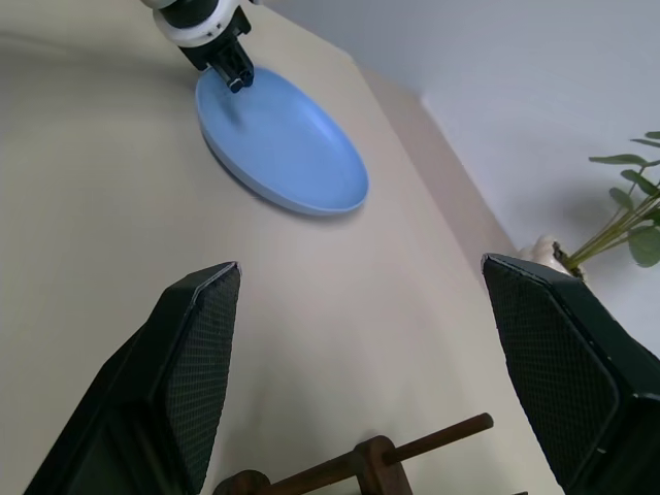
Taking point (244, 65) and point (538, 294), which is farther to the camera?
point (244, 65)

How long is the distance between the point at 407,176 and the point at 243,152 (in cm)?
28.5

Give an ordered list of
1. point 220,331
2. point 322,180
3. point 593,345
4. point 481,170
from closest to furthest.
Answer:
point 593,345 → point 220,331 → point 322,180 → point 481,170

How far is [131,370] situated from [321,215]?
0.307m

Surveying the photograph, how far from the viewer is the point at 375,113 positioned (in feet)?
2.071

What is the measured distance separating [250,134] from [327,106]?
0.632 ft

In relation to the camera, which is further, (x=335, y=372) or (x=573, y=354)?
(x=335, y=372)

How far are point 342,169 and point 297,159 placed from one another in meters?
0.060

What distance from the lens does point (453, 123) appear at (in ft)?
2.564

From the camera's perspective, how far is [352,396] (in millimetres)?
278

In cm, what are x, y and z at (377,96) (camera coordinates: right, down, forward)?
(8.9, -25.8, 69.3)

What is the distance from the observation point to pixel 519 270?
0.085 metres

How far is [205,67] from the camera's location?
0.339 meters

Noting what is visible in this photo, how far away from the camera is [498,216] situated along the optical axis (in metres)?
0.716

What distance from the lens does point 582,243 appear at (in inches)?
24.66

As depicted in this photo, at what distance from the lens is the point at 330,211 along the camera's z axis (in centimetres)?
36.7

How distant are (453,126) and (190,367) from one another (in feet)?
2.635

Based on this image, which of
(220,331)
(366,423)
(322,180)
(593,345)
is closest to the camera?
(593,345)

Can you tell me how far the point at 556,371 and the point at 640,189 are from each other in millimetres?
604

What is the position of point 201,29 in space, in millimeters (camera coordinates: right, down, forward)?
(-89, -157, 289)

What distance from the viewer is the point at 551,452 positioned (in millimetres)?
72

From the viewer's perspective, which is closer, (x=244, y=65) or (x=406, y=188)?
(x=244, y=65)

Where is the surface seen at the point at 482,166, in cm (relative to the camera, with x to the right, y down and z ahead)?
(28.4, -14.8, 74.0)
